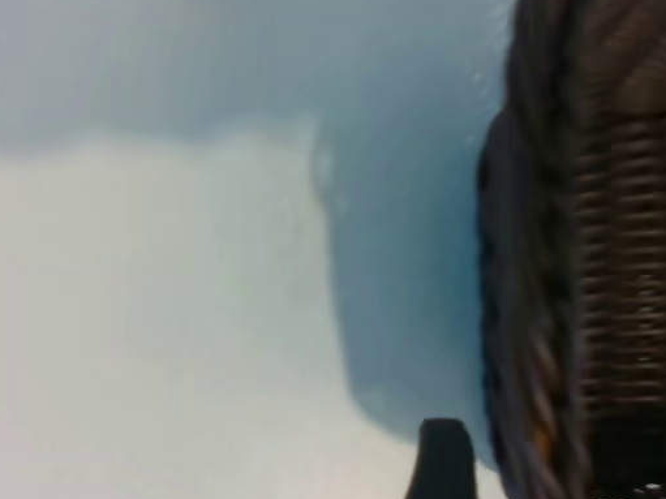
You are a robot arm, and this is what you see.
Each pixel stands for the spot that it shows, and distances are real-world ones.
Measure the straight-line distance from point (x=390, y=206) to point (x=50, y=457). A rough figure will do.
Approx. 16 cm.
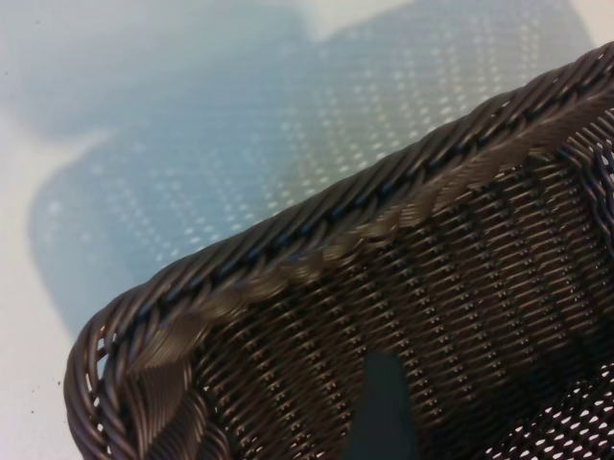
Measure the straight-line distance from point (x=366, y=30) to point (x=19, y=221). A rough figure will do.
Approx. 24 cm.
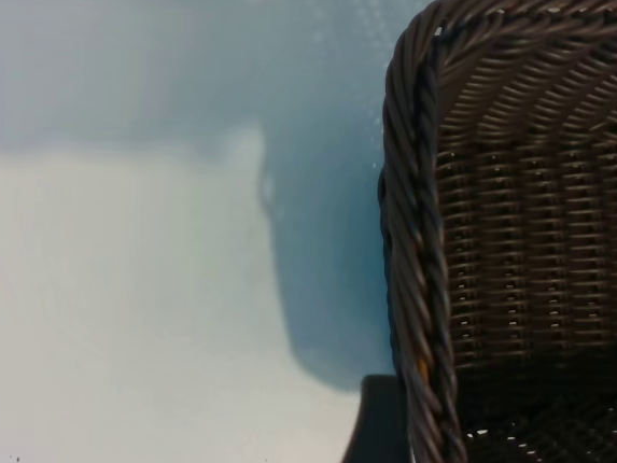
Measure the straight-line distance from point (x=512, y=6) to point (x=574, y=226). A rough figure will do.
Approx. 17 cm.
